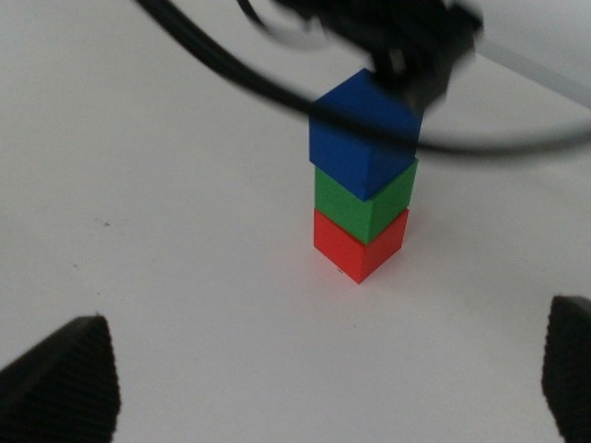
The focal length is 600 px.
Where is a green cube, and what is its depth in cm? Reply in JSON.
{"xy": [363, 216], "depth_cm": 39.0}
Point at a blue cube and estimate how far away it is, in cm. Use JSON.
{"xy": [359, 162], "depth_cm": 35.3}
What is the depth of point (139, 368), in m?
0.404
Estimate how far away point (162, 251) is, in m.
0.461
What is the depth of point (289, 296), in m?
0.439
